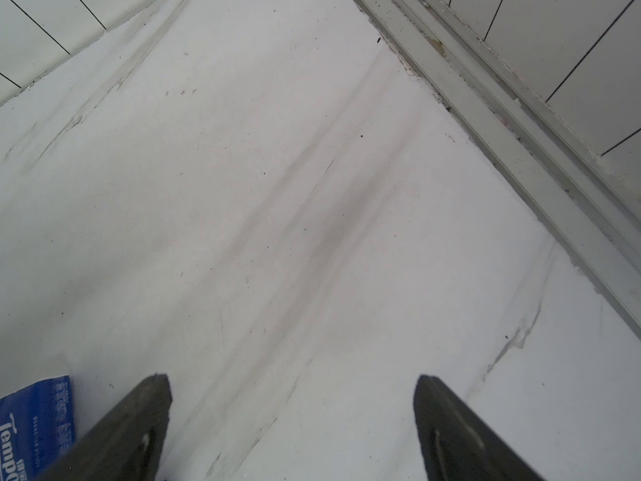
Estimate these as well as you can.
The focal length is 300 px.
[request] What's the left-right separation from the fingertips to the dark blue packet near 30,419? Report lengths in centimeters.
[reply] Roughly 18.4 cm to the left for the dark blue packet near 30,419.
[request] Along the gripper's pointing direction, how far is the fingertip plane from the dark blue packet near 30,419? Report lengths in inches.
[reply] About 2.6 in.
